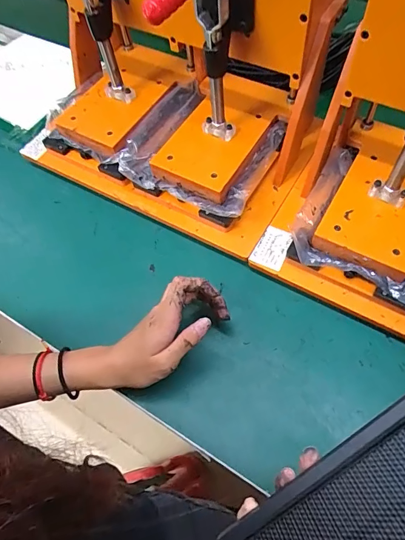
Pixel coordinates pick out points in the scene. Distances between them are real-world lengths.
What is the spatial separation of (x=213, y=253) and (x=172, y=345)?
0.15 meters

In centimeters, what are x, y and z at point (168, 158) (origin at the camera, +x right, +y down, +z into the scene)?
(-4.1, -14.1, 47.6)

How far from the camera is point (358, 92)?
375mm

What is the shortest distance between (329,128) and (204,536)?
0.52 metres

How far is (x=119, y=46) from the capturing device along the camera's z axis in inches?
22.75

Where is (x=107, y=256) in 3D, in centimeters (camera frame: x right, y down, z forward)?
(-12.5, -1.9, 50.5)

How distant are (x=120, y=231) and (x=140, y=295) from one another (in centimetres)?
8.9

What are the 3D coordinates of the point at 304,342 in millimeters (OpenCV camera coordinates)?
(113, 80, 410)

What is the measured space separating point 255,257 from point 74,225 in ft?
0.85

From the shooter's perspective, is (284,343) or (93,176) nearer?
(284,343)

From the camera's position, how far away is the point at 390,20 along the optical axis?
301 millimetres

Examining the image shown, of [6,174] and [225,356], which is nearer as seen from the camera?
[225,356]

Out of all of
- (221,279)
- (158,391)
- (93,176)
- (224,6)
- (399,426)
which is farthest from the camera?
(93,176)

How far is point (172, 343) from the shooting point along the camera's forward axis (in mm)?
355

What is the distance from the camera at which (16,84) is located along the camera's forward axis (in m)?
0.73

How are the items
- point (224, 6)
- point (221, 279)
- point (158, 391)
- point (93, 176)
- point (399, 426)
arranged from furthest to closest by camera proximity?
point (93, 176) > point (221, 279) > point (158, 391) > point (224, 6) > point (399, 426)

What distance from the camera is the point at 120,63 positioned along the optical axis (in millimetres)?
597

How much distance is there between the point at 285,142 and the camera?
17.69 inches

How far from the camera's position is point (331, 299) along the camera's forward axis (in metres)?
0.42

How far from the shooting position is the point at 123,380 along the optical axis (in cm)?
37.1

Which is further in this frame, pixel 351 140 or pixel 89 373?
pixel 351 140

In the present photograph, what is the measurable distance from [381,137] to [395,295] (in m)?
0.20

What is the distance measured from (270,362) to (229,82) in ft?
1.27
